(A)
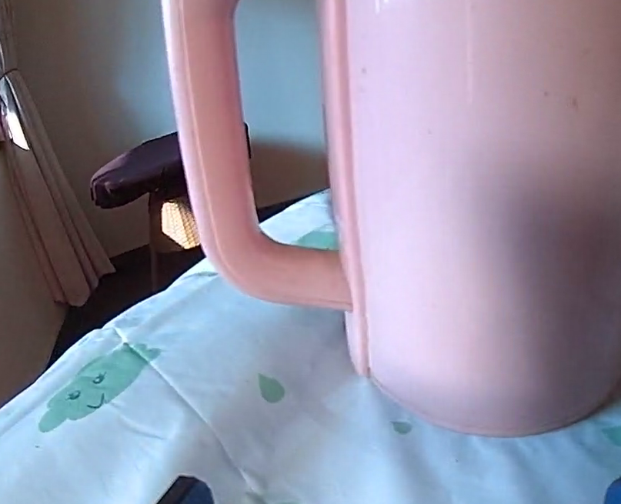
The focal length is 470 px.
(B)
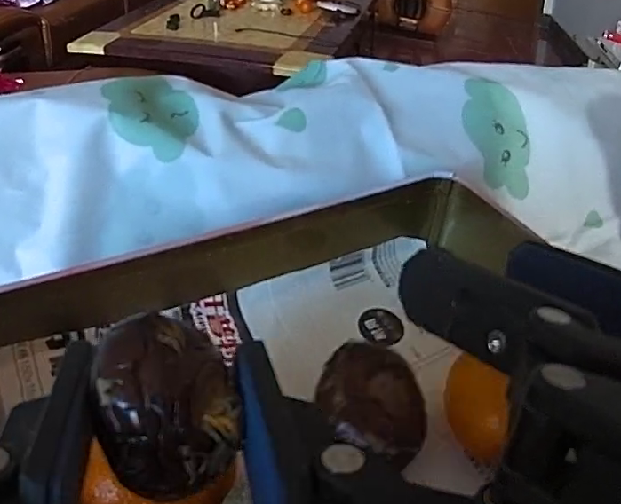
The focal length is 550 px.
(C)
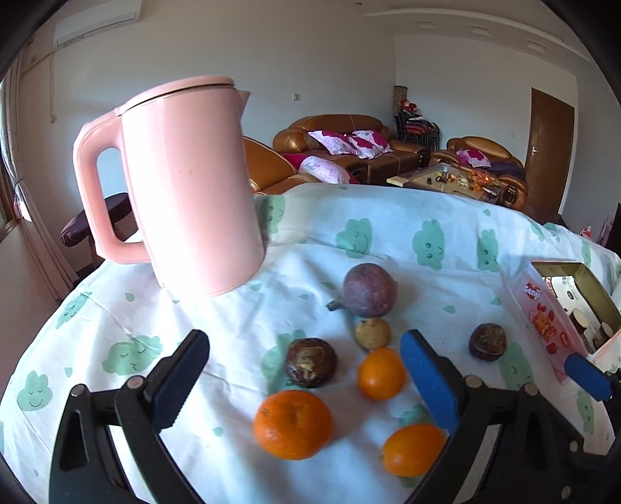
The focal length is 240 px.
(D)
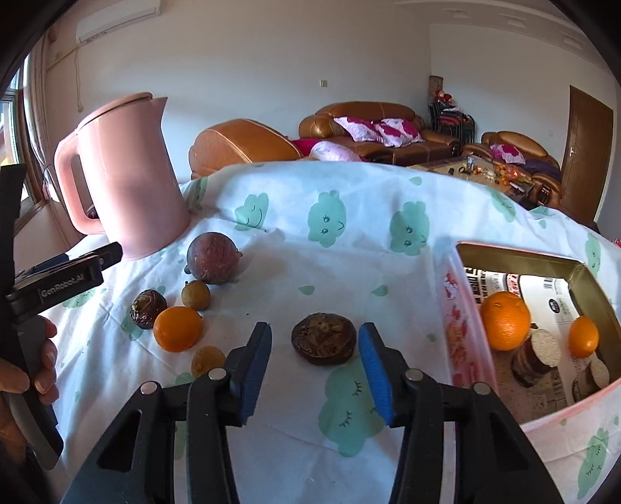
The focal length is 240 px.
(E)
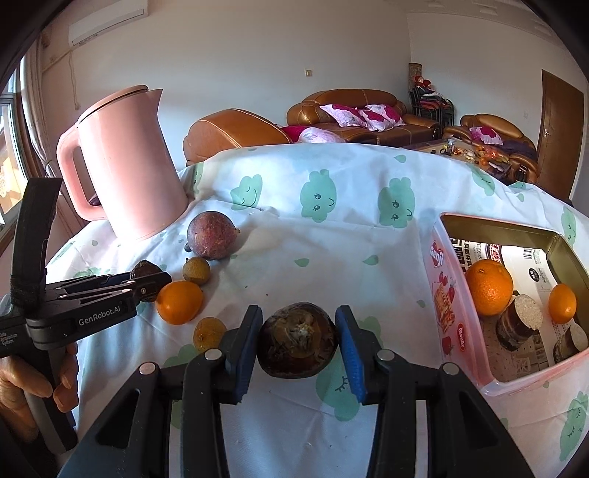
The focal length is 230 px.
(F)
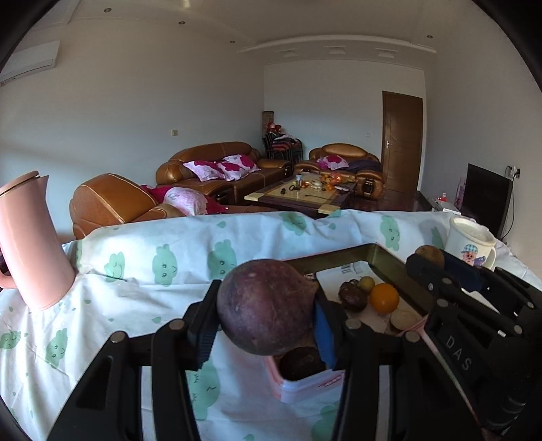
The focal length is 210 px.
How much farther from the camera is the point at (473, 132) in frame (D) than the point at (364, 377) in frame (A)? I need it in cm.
263.9 centimeters

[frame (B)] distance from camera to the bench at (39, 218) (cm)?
19.7 centimeters

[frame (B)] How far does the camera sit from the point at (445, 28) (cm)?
309.6 centimeters

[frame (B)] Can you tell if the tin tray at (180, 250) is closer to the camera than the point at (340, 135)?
yes

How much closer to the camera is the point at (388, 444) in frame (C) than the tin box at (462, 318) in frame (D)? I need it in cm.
2.9 centimeters

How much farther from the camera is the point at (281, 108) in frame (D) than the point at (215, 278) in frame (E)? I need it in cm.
187.5 centimeters

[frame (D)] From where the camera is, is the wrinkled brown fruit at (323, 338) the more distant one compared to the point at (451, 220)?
no

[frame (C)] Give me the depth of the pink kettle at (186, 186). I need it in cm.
17.6 centimeters

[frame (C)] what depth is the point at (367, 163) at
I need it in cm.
212.6 centimeters

